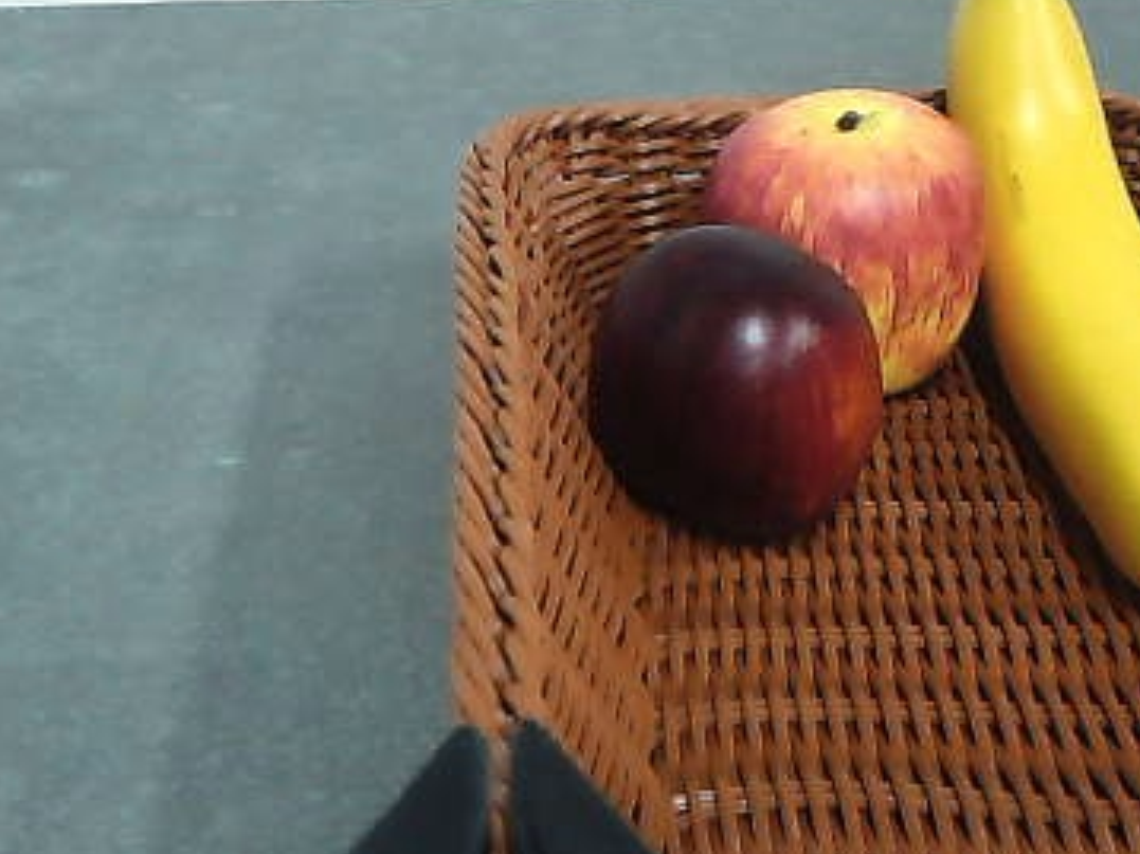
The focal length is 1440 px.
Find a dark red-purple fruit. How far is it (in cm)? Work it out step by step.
Pixel: (735, 363)
Edge pixels: (601, 317), (868, 450)
Size in the image = √((868 - 601)² + (450 - 317)²) = 298 px
True size ≈ 6.4 cm
Depth = focal length × true size / size in the image = 1440 × 6.4 / 298 = 30.9 cm
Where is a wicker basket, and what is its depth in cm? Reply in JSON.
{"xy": [1093, 849], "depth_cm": 25.1}
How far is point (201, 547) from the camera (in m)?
0.34
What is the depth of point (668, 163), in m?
0.40
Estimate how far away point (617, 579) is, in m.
0.29
